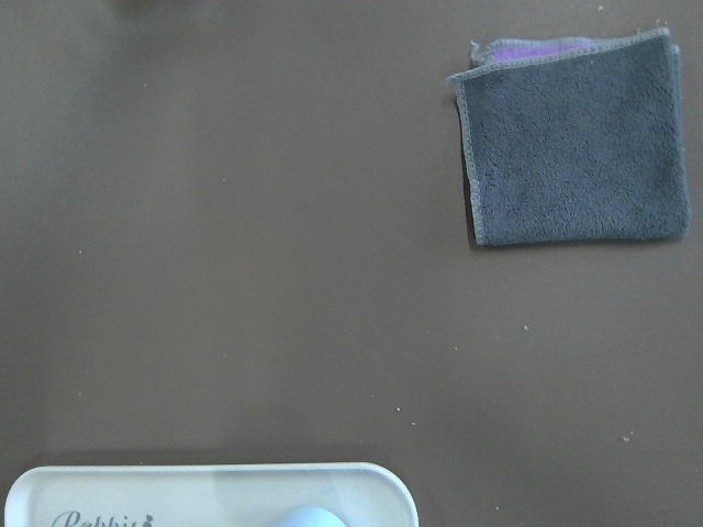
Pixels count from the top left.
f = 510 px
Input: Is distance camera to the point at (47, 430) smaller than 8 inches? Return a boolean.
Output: false
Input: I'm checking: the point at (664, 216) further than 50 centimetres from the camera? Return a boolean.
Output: false
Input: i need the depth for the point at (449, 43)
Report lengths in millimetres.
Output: 342
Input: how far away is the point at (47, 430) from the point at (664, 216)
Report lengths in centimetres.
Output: 45.1
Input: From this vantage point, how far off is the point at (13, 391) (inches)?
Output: 15.7
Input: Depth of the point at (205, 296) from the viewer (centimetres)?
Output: 36.7
